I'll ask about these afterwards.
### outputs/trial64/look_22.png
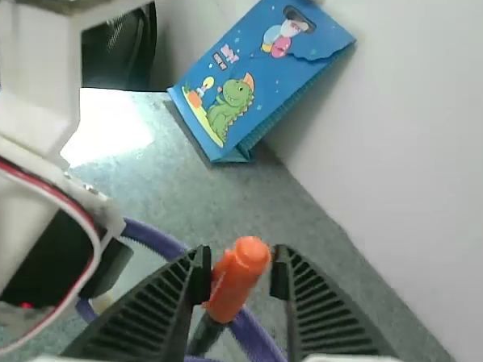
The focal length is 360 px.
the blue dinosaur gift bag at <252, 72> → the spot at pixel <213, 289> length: 45.7 centimeters
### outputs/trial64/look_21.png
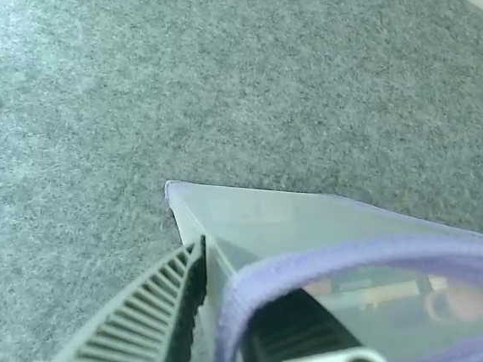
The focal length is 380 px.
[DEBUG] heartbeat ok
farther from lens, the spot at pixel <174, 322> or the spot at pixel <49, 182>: the spot at pixel <49, 182>
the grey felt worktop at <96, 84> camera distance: 28.7 centimeters
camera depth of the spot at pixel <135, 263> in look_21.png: 26.2 centimeters
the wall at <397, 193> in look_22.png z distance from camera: 46.1 centimeters
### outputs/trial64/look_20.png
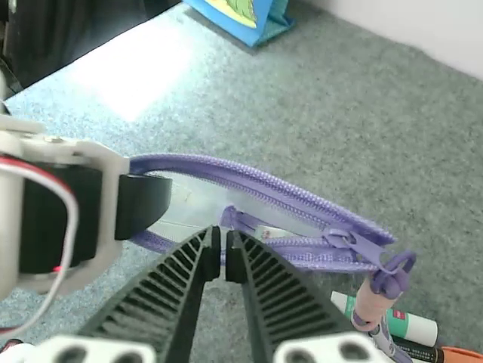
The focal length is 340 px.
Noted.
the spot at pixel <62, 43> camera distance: 61.5 centimeters
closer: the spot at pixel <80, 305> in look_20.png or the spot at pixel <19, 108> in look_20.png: the spot at pixel <80, 305> in look_20.png
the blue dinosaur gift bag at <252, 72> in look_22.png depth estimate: 53.9 centimeters
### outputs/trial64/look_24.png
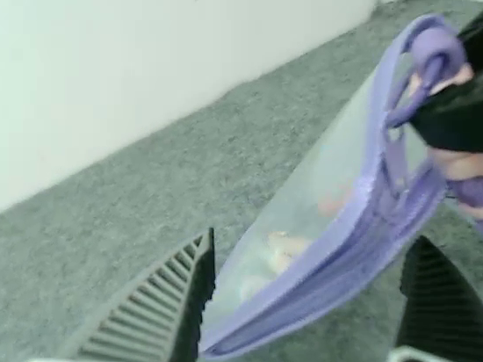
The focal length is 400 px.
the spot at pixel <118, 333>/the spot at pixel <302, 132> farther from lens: the spot at pixel <302, 132>
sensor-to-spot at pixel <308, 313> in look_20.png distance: 8.7 centimeters
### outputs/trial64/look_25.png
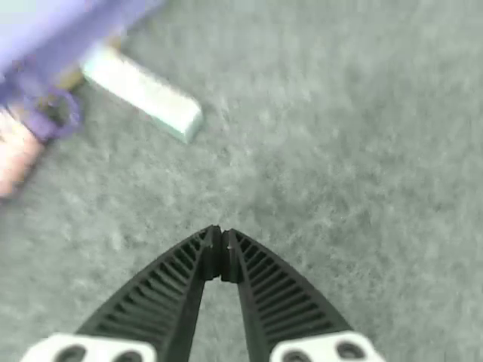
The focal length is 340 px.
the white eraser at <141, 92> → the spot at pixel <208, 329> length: 11.4 centimeters
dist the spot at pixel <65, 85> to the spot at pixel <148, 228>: 8.5 centimeters
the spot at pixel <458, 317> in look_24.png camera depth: 9.1 centimeters
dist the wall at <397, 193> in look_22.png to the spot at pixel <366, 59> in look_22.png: 17.6 centimeters
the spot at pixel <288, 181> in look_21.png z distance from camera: 30.5 centimeters
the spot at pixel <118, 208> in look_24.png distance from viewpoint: 39.9 centimeters
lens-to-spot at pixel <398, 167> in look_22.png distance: 45.6 centimeters
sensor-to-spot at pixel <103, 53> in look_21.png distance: 29.4 centimeters
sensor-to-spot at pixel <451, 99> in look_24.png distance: 10.0 centimeters
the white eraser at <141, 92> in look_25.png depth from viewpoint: 16.2 centimeters
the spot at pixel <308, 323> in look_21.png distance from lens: 9.3 centimeters
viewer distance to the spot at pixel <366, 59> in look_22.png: 47.1 centimeters
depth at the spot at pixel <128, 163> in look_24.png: 45.5 centimeters
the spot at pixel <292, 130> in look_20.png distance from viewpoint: 40.3 centimeters
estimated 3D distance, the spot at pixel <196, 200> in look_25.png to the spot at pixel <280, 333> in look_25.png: 9.5 centimeters
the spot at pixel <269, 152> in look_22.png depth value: 61.8 centimeters
